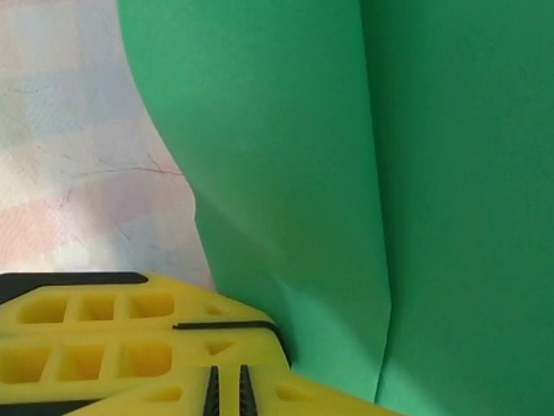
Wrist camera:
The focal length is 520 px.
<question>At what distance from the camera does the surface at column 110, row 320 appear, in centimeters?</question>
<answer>11.0 cm</answer>
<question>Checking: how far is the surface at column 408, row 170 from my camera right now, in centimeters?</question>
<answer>8.3 cm</answer>
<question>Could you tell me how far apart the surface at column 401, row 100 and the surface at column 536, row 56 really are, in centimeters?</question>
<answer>1.9 cm</answer>
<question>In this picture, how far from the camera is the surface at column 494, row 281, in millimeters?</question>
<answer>78 mm</answer>
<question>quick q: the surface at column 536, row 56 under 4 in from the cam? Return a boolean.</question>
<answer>True</answer>
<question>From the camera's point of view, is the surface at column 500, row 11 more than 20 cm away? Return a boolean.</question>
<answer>False</answer>
